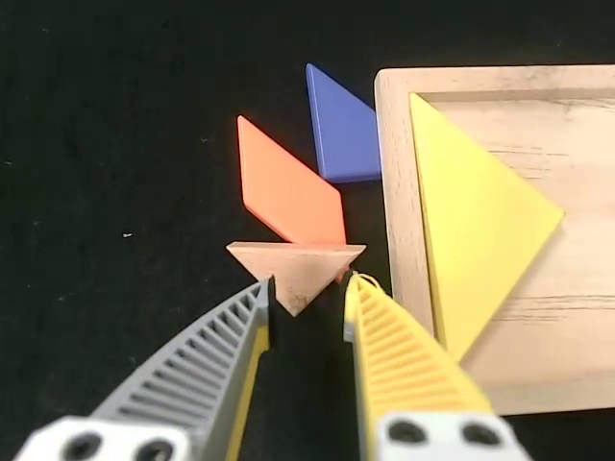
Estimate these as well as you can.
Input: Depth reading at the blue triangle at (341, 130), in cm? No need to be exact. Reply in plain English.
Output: The z-distance from the camera to the blue triangle at (341, 130) is 17cm.
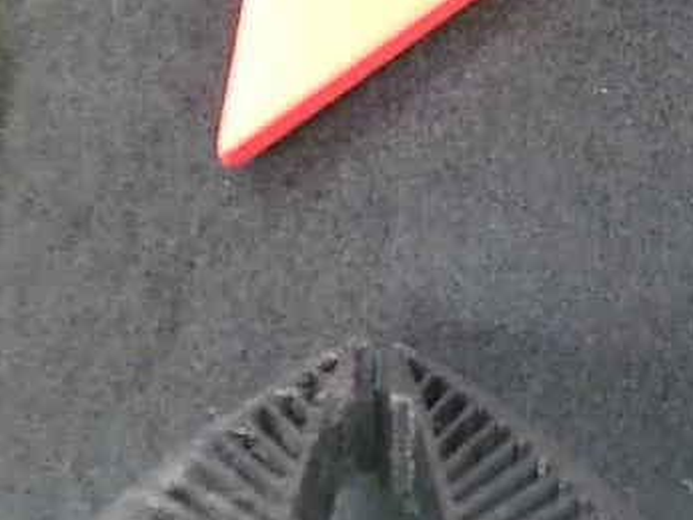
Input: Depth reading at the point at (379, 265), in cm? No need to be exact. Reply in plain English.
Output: The z-distance from the camera to the point at (379, 265) is 14cm.
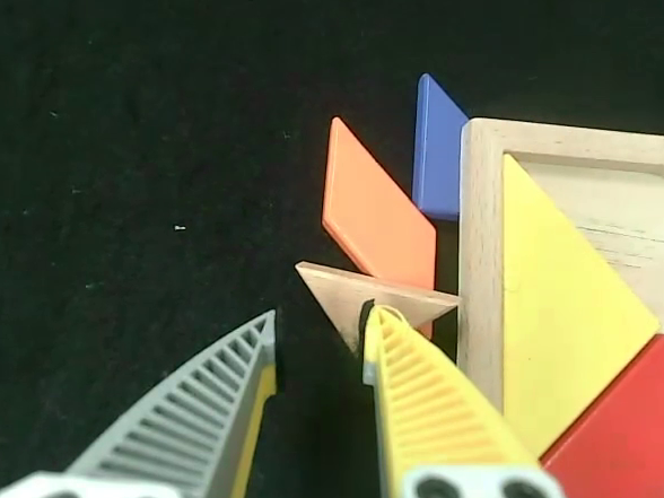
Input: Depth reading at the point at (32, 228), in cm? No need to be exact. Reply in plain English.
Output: The z-distance from the camera to the point at (32, 228) is 15cm.
